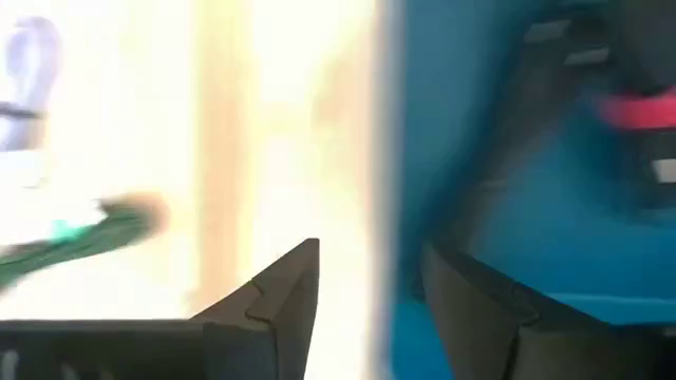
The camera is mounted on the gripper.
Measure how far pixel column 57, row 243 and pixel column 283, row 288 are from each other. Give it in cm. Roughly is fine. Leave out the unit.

21

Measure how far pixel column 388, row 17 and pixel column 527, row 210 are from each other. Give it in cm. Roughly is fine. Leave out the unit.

12

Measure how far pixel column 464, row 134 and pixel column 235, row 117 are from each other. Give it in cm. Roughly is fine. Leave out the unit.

12

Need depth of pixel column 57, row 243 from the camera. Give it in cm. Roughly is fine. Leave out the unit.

21

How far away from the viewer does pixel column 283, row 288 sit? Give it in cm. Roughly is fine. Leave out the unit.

7

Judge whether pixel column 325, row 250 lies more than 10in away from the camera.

No.

